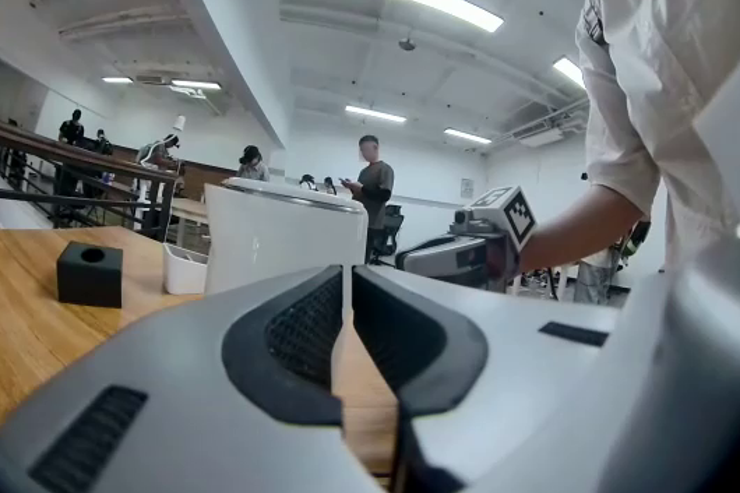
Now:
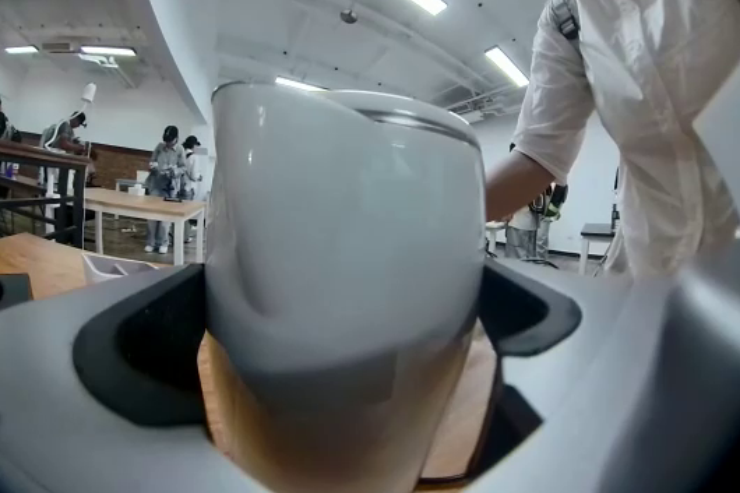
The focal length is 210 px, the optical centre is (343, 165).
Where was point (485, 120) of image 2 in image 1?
[565, 139]
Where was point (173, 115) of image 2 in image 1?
[255, 139]
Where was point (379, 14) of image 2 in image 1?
[439, 37]
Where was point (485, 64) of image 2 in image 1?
[556, 77]
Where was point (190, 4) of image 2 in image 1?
[263, 46]
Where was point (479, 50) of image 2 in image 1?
[548, 63]
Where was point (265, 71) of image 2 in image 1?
[336, 100]
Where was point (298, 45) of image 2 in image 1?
[365, 74]
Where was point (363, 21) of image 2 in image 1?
[424, 46]
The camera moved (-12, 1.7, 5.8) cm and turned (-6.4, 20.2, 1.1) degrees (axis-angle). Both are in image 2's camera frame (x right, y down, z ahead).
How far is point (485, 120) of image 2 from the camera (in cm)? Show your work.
In image 1: (565, 139)
Lens distortion: too large to triangulate
Estimated depth ≈ 445.5 cm
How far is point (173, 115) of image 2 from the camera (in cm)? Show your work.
In image 1: (255, 139)
Lens distortion: too large to triangulate
Estimated depth ≈ 385.6 cm
